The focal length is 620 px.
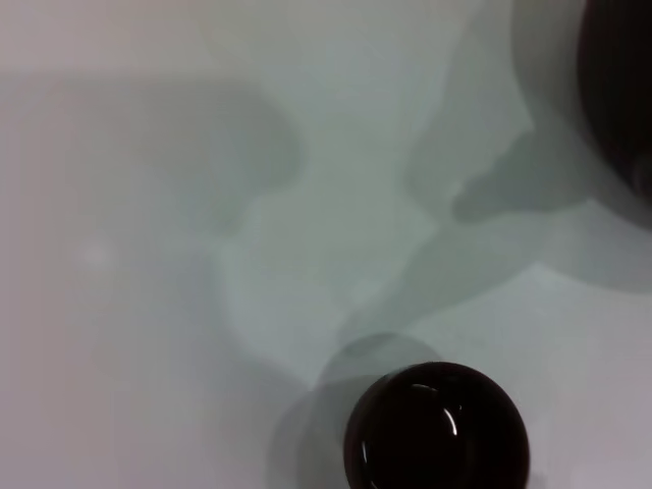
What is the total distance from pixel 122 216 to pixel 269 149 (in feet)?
0.161

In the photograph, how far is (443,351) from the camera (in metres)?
0.197

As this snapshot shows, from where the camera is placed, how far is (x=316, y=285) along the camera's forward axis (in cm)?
19.2

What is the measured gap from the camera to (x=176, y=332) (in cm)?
18.1

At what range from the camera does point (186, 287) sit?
0.184m

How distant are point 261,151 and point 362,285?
5.3cm

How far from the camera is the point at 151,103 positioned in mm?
190

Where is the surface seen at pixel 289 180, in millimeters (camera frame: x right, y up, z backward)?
(-9, 21, -195)

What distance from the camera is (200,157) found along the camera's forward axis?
0.626 ft

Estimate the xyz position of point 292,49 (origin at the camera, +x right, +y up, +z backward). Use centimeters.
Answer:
(-0.9, 6.4, -20.2)

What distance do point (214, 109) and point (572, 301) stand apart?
0.133 m

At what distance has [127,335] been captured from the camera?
0.584 ft

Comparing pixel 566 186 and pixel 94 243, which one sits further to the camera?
pixel 566 186

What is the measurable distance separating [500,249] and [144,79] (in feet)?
0.414

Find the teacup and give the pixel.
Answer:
(435, 427)

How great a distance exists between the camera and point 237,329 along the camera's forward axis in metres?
0.185
